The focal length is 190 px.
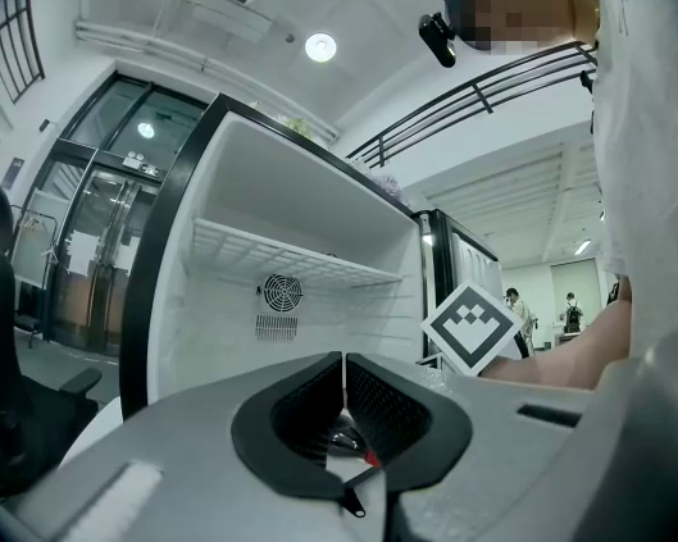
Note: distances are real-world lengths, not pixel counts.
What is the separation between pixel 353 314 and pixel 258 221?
0.306 meters

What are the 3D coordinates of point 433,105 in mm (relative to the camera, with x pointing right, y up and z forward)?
(1271, 2233, 1923)

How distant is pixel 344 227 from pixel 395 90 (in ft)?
13.643

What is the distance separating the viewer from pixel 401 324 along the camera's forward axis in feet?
1.186

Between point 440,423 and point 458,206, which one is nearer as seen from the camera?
point 440,423

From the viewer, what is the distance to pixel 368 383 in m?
0.086

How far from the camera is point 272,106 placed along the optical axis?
3.088 m

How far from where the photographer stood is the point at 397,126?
7.920ft

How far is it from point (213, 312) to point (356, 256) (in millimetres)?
347

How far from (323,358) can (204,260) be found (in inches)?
11.77

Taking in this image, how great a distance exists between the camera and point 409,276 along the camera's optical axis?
14.47 inches

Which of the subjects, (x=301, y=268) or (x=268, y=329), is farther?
(x=268, y=329)

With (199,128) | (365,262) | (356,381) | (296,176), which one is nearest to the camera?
(356,381)

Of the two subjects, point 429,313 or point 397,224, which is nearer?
point 429,313

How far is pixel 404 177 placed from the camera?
215.4cm

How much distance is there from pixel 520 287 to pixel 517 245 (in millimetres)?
1738

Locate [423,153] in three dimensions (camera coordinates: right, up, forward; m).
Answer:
(1.023, 1.431, 1.983)

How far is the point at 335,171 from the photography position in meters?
0.244

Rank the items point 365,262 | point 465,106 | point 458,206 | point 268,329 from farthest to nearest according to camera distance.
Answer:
point 458,206
point 465,106
point 365,262
point 268,329

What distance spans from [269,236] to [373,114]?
13.352 feet

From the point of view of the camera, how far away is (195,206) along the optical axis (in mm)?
155

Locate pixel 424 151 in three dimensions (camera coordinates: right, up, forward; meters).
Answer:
(1.038, 1.446, 1.974)

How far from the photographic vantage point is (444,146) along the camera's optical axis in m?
1.770
